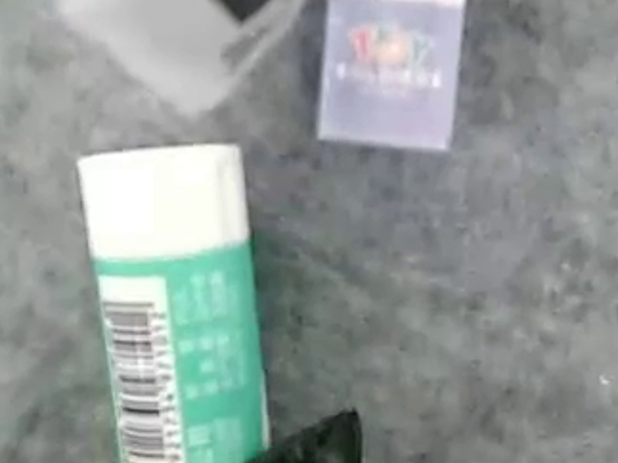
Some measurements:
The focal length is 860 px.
how far away is the spot at (2, 163) from the camera in this shot
In mm, please. Around 123 mm.
distance camera the spot at (278, 155)
In mm, please. Roughly 121 mm.
How far from the camera would you say the spot at (506, 150) is in mm? 119 mm.
Range to the spot at (2, 385) in mm? About 129 mm from the camera.
